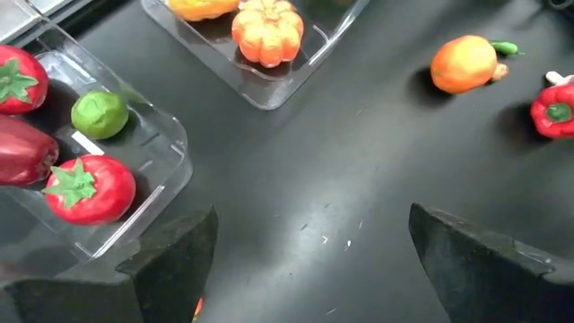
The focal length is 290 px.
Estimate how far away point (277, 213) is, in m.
0.342
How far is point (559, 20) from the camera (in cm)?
47.7
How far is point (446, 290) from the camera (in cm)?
8.6
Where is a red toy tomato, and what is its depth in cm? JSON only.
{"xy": [91, 187], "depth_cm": 25.5}
